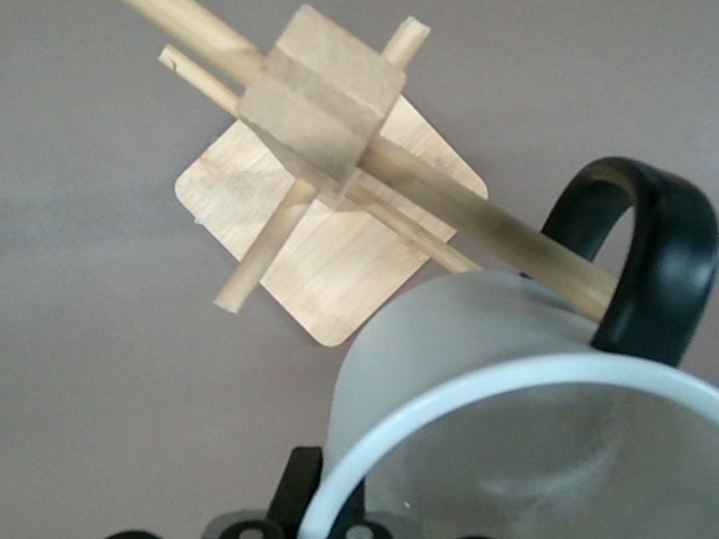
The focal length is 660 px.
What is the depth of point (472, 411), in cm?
18.9
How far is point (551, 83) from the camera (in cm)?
46.5
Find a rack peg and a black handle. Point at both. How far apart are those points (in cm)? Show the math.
Rack peg: pixel (487, 221), depth ≈ 14.4 cm
Black handle: pixel (657, 244), depth ≈ 11.0 cm
Gap across the image ≈ 2.3 cm
Depth gap = 14.4 - 11.0 = 3.4 cm
Straight-line distance = √(gap across the image² + depth gap²) = √(2.3² + 3.4²) = 4.1 cm
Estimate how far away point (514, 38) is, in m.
0.46
